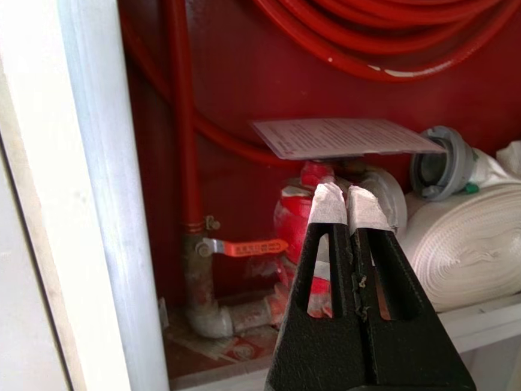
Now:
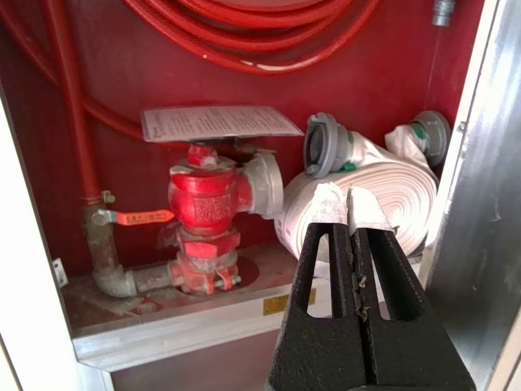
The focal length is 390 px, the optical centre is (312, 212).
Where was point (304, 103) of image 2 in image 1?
[415, 115]
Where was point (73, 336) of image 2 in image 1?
[172, 389]
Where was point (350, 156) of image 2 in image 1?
[473, 176]
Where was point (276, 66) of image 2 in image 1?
[405, 72]
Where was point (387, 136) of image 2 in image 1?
[499, 153]
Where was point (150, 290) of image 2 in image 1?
[245, 330]
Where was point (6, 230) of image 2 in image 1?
[116, 266]
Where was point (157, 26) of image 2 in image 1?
[283, 24]
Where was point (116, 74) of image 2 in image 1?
[222, 81]
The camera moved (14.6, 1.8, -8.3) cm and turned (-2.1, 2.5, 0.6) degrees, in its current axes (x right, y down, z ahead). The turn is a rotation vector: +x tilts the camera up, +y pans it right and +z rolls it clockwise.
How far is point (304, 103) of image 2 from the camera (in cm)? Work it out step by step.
Match in image 1: (415, 115)
Lens distortion: small
With the camera's turn undone = (415, 115) rotated by (2.1, -2.5, -0.6) degrees = (397, 100)
Disparity in x = 397 - 304 = 93 px
Pixels from centre = 397 - 312 = 85 px
Depth = (focal length * move right - pixels from centre * move ahead) / disparity = (390 * 14.6 - 85 * (-8.3)) / 93 = (5694 - (-705.5)) / 93 = 6399.5 / 93 = 68.8 cm
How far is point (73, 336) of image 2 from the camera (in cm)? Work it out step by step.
Match in image 1: (172, 389)
Lens distortion: small
With the camera's turn undone = (172, 389) rotated by (2.1, -2.5, -0.6) degrees = (157, 376)
Disparity in x = 157 - 73 = 84 px
Pixels from centre = 157 - 312 = -155 px
Depth = (focal length * move right - pixels from centre * move ahead) / disparity = (390 * 14.6 - (-155) * (-8.3)) / 84 = (5694 - 1286.5) / 84 = 4407.5 / 84 = 52.5 cm
